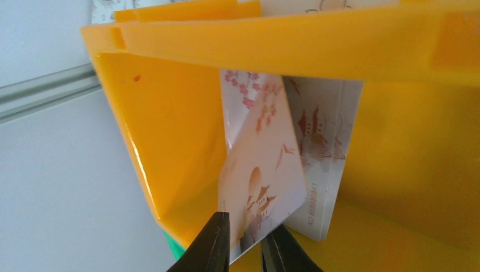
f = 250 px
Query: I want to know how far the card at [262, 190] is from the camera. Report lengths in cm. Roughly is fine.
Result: 9 centimetres
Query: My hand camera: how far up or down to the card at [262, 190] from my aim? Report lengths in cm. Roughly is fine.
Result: 2 centimetres up
